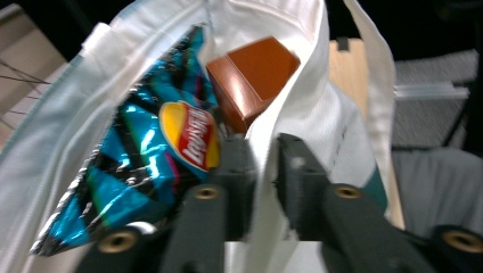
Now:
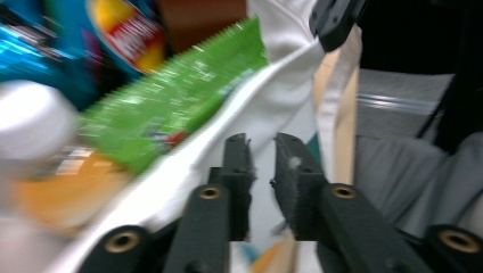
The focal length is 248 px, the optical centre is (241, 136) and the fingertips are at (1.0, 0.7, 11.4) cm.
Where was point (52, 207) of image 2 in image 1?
out of view
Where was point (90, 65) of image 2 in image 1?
[175, 183]
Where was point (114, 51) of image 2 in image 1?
[189, 163]
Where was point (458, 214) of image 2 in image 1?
out of view
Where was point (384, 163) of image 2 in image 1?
[426, 180]
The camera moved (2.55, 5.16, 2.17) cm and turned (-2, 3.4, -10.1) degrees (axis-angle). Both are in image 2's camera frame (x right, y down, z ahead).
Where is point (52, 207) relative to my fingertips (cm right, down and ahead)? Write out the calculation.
Match in image 1: out of view, so can't triangulate
Depth ≈ 10.7 cm
Right of the camera = (x - centre x) × depth / focal length = (52 - 241) × 10.7 / 248 = -8.2 cm
Down from the camera = (y - centre y) × depth / focal length = (207 - 136) × 10.7 / 248 = 3.1 cm
From the fingertips = (right, down, depth) - fingertips = (-8.2, 3.1, 10.7) - (1.0, 0.7, 11.4) = (-9.2, 2.4, -0.7) cm
Between the fingers? no
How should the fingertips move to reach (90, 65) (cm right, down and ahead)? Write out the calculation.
Match in image 1: (175, 183)
Lens distortion: small
With the camera's turn undone = (175, 183) rotated by (2, -3.4, 10.1) degrees = (153, 161)
Disparity in y = 161 - 65 = 96 px
Pixels from centre = 161 - 136 = 25 px
Depth = (focal length × move down - pixels from centre × move ahead) / disparity = (248 × 5.16 - 25 × 2.17) / 96 = (1279.68 - 54.25) / 96 = 1225.43 / 96 = 12.8 cm
Right of the camera = (x - centre x) × depth / focal length = (90 - 241) × 12.8 / 248 = -7.8 cm
Down from the camera = (y - centre y) × depth / focal length = (65 - 136) × 12.8 / 248 = -3.7 cm
From the fingertips = (right, down, depth) - fingertips = (-7.8, -3.7, 12.8) - (1.0, 0.7, 11.4) = (-8.8, -4.4, 1.4) cm
Between the fingers? no
